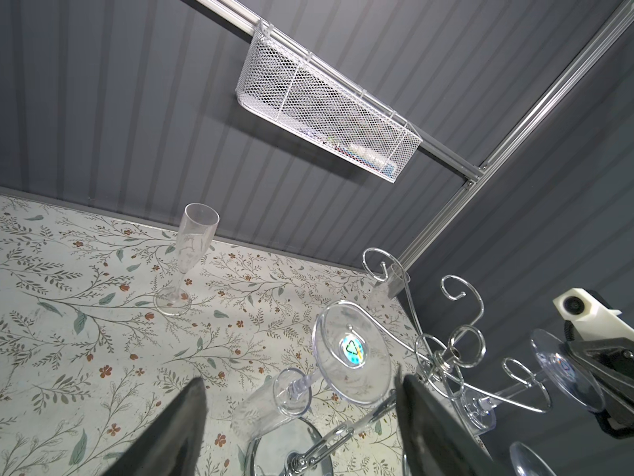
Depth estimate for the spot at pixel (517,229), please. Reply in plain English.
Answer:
In this image, the depth of the spot at pixel (517,229) is roughly 30.9 in.
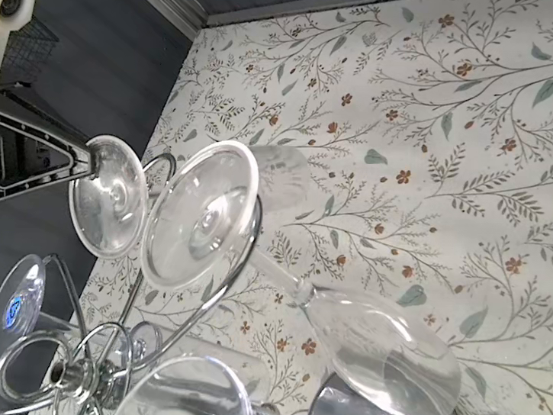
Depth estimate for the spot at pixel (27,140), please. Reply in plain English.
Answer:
In this image, the depth of the spot at pixel (27,140) is roughly 12.6 in.
